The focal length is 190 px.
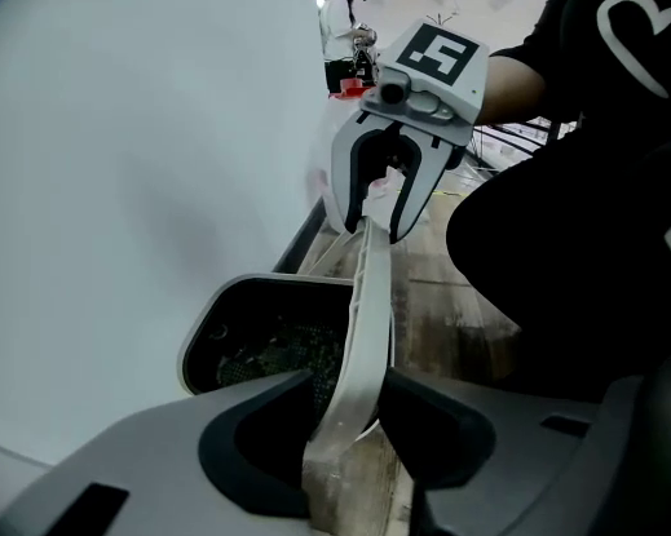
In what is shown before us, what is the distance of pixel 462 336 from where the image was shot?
41.7 centimetres

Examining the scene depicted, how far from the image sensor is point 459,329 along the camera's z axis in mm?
430

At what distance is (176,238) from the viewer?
9.60 inches

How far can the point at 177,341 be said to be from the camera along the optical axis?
0.25 m

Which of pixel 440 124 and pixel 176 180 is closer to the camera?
pixel 440 124

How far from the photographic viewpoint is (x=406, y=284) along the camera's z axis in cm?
56.1

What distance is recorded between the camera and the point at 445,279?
554 millimetres

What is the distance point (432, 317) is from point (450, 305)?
0.07m

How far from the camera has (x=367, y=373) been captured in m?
0.09

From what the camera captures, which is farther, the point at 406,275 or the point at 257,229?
the point at 406,275

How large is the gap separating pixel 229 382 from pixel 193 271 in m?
0.18

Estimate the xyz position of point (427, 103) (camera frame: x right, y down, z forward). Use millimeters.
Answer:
(75, -139, 127)

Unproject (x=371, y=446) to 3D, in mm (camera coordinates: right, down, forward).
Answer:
(65, 335, 283)

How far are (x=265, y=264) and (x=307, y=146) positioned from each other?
0.45 meters

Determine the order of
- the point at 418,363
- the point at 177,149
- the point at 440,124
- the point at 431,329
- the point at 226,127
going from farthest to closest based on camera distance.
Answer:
the point at 431,329, the point at 418,363, the point at 226,127, the point at 177,149, the point at 440,124

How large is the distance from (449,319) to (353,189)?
0.46 meters

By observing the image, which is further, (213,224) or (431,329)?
(431,329)

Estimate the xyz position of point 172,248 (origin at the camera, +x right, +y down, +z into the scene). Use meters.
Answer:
(-0.237, -0.030, 0.239)

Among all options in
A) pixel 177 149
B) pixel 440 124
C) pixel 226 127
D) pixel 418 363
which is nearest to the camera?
pixel 440 124

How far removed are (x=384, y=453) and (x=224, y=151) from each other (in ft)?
2.07

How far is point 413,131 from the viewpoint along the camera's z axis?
0.477 ft

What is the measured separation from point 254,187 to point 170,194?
202 millimetres

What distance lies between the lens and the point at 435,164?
0.14 meters
